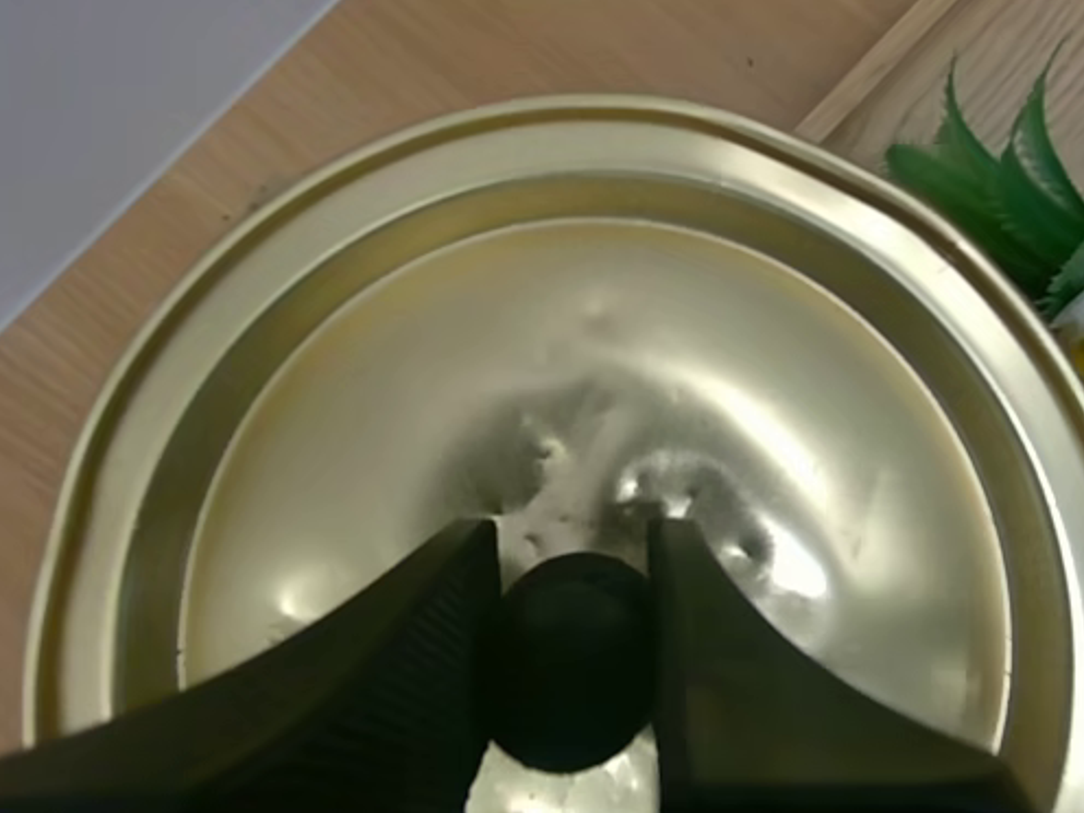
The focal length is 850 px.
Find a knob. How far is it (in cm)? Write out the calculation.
Pixel: (571, 669)
Opposite edges: (569, 554), (569, 772)
Size in pixels = 772 - 554 = 218 px
True size ≈ 2.9 cm
Depth = focal length · true size / size in pixels = 850 · 2.9 / 218 = 11.3 cm
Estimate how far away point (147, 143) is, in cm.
26.8
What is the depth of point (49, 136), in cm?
27.2
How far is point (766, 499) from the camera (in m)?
0.145
